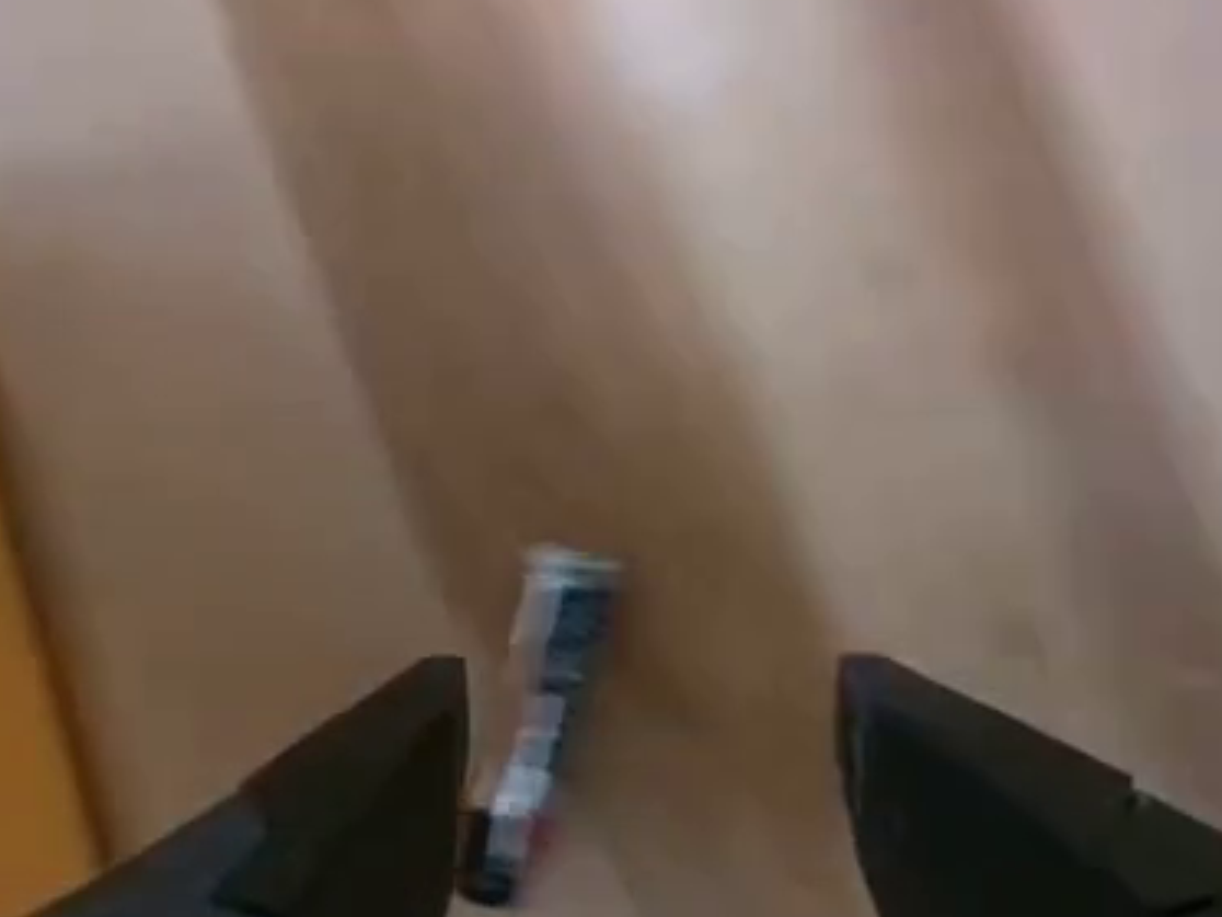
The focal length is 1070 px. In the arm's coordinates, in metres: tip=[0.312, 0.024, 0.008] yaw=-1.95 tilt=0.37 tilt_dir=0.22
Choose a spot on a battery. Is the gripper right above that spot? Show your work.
Battery: pixel (533, 711)
Going straight down, the gripper lands at: (690, 671)
Gap right in the image ≈ -0.019 m
Gap up in the image ≈ -0.006 m
Image right, in the arm's axes = (cos(yaw), sin(yaw)) = (cos(-1.95), sin(-1.95)) = (-0.370, -0.929)
Image up, in the arm's axes = (-sin(yaw), cos(yaw)) = (0.929, -0.370)
Move = gap right × image right + gap up × image up = -0.019 × (-0.370, -0.929) + (-0.006) × (0.929, -0.370) = (0.001, 0.020) m
Goal = tip + move = (0.312, 0.024) + (0.001, 0.020) = (0.313, 0.044) m
Distance to move = √(0.001² + 0.020²) = 0.02002 m
Lined up (within 0.02 m)? 0.02002 ≥ 0.02, so no
